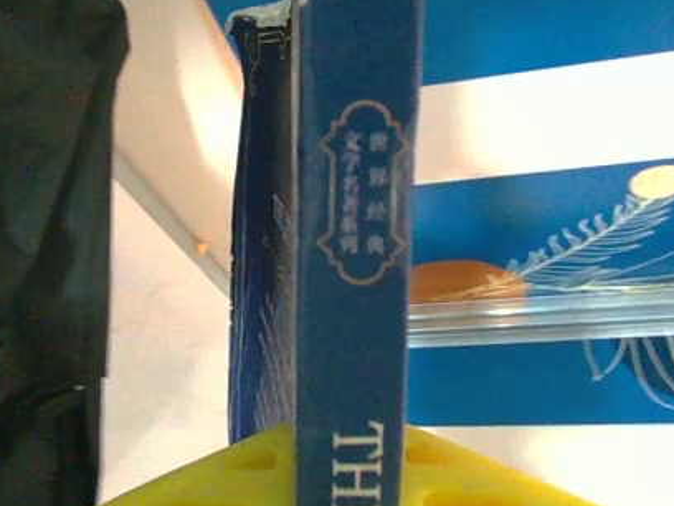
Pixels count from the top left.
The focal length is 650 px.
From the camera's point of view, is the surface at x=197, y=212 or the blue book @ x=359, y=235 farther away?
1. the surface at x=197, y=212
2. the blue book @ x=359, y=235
1. the surface at x=197, y=212
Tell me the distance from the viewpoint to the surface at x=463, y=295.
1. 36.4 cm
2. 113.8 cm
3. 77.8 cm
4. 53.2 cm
3. 77.8 cm
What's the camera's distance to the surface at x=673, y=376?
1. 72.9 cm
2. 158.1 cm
1. 72.9 cm
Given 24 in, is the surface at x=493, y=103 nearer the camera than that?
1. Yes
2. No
1. Yes
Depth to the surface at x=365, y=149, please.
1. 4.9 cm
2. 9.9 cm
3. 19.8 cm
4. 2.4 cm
1. 4.9 cm
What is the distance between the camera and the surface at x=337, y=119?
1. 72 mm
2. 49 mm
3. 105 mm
2. 49 mm
